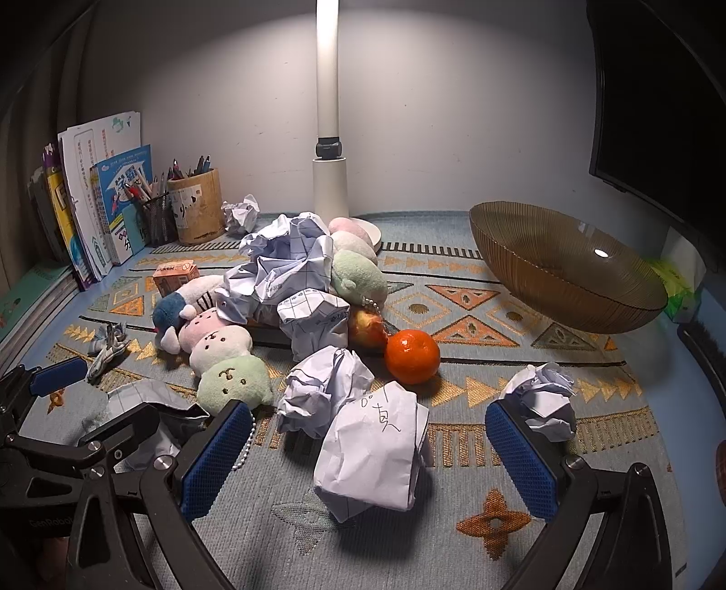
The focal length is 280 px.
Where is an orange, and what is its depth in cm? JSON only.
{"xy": [413, 356], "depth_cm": 17.8}
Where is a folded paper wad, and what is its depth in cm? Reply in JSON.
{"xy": [372, 454], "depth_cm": 10.4}
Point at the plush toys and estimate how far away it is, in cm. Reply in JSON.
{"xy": [224, 353], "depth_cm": 17.7}
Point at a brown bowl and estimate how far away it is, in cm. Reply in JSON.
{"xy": [563, 272], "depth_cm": 33.0}
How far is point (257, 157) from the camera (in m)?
0.391
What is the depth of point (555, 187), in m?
0.356
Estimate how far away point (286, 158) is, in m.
0.392
